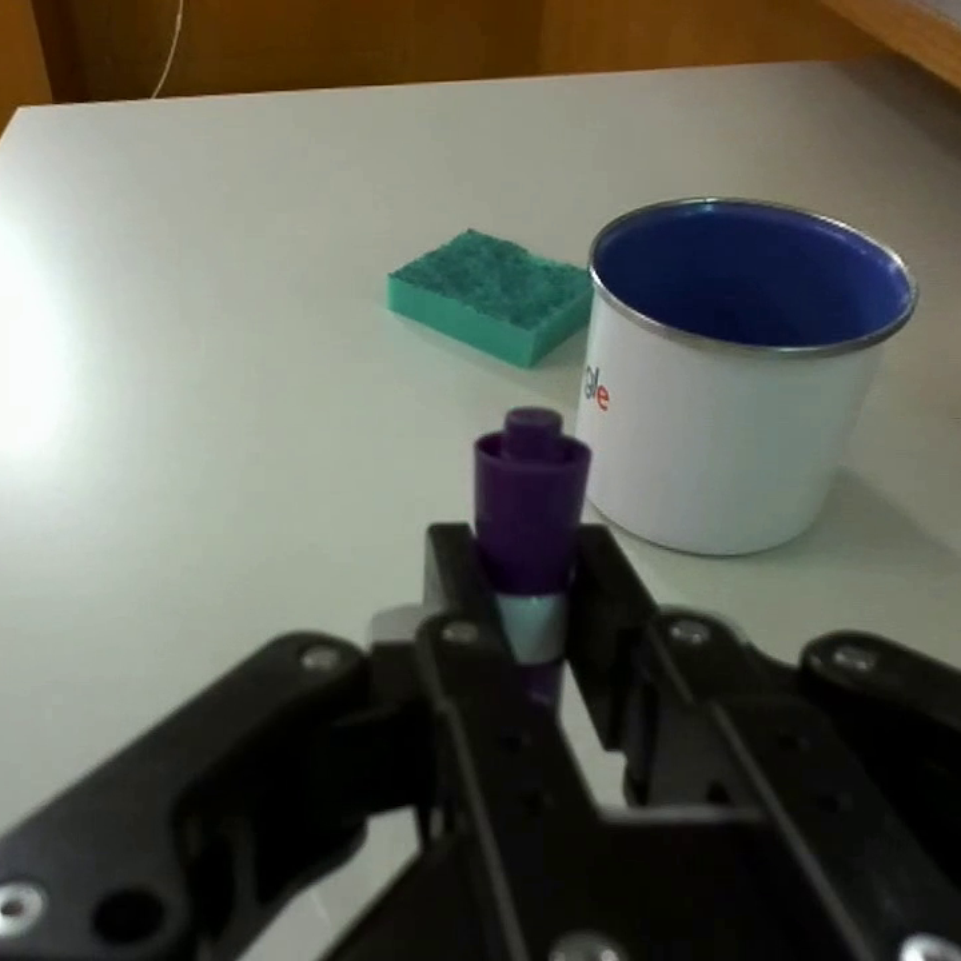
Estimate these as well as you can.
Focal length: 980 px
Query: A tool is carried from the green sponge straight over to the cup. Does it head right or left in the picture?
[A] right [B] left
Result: A
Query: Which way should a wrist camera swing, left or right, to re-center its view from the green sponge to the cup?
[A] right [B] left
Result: A
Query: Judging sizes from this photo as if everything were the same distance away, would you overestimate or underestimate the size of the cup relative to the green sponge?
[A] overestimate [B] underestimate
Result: A
